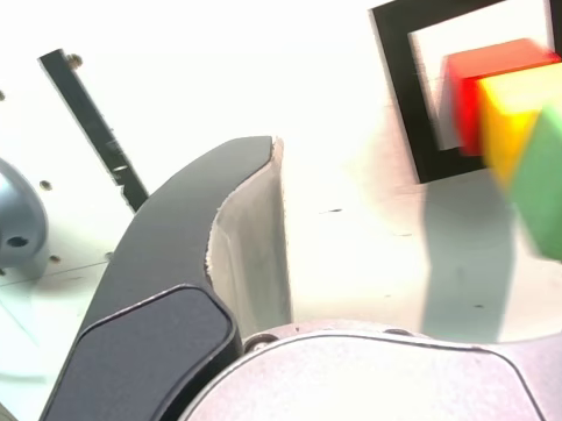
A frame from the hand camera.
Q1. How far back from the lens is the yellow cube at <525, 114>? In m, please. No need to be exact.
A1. It's 0.16 metres away.

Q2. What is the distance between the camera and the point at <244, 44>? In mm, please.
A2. Roughly 244 millimetres.

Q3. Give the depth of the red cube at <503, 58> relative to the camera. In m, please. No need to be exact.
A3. I'd estimate 0.21 metres.

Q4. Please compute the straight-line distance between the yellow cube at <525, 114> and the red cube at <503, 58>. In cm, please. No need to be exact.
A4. Somewhere around 6 centimetres.

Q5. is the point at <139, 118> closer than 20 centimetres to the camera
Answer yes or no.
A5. No.

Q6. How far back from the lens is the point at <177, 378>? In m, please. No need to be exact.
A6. About 0.06 metres.

